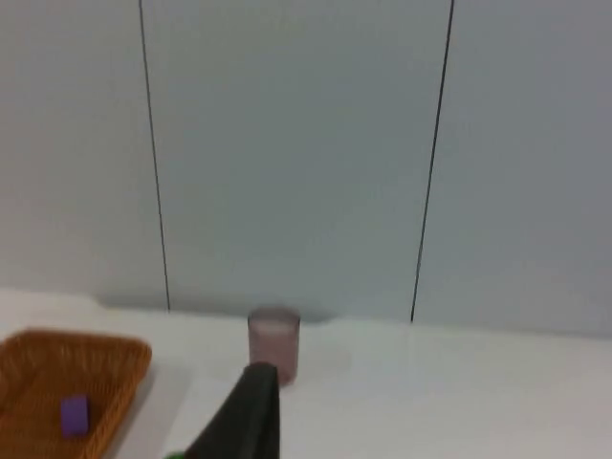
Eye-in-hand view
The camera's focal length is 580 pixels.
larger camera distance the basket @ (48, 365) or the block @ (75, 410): The basket
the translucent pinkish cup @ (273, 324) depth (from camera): 79 cm
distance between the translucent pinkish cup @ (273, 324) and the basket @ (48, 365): 30 cm
